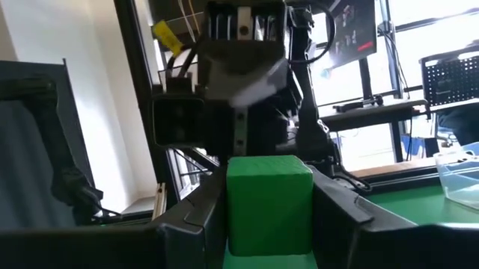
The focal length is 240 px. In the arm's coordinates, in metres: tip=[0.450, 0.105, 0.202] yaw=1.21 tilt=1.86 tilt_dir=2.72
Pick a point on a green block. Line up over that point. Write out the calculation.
Green block: at (269, 201)
Where the gripper would land: (267, 175)
Offset right in the image ≈ -0.003 m
Offset up in the image ≈ -0.024 m
Image right, in the arm's axes = (cos(yaw), sin(yaw)) = (cos(1.21), sin(1.21)) = (0.353, 0.936)
Image up, in the arm's axes = (-sin(yaw), cos(yaw)) = (-0.936, 0.353)
Move = offset right × image right + offset up × image up = -0.003 × (0.353, 0.936) + (-0.024) × (-0.936, 0.353) = (0.021, -0.011) m
Goal = tip + move = (0.450, 0.105) + (0.021, -0.011) = (0.471, 0.094) m
Length of the move = √(0.021² + (-0.011)²) = 0.024 m
Lined up already (within 0.02 m)? 0.024 ≥ 0.02, so no
